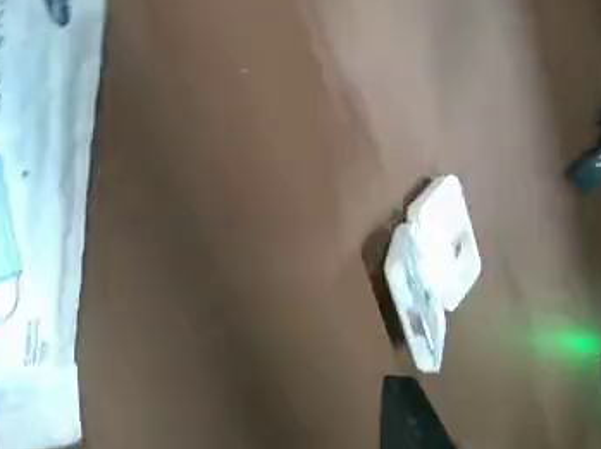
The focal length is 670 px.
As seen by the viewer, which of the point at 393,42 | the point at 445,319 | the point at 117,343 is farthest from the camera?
the point at 445,319

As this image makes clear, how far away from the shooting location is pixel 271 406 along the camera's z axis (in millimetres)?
461

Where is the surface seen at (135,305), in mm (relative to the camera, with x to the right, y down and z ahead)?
(-92, 45, 369)

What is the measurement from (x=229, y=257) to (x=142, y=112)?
0.11m

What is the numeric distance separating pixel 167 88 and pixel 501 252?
0.48 metres

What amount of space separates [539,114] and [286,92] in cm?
46.8

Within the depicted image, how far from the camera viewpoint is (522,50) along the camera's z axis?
78.0 centimetres

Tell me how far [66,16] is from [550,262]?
2.280ft

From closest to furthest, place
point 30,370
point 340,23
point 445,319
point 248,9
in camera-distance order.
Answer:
point 30,370, point 248,9, point 340,23, point 445,319

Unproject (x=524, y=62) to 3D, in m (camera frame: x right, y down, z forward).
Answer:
(0.255, -0.187, 0.785)

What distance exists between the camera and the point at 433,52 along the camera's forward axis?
62.2 cm

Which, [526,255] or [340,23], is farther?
[526,255]

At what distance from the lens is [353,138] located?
527 millimetres

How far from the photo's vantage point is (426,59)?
61.3 cm

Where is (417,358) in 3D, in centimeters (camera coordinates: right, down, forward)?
(9.7, 11.2, 58.7)

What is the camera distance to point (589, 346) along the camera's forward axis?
0.97 meters

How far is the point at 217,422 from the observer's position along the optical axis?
42.2cm

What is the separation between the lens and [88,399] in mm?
347

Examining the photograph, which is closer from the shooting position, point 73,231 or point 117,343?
point 73,231

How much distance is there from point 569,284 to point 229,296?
0.62 m

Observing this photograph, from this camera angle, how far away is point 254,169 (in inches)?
17.30

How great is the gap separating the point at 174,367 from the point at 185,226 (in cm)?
8.2

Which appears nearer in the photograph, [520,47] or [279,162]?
[279,162]
